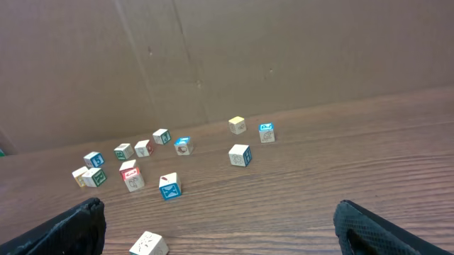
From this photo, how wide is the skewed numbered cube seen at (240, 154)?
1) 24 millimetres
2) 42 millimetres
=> 2) 42 millimetres
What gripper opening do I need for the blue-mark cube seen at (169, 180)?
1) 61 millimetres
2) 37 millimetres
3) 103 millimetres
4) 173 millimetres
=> 2) 37 millimetres
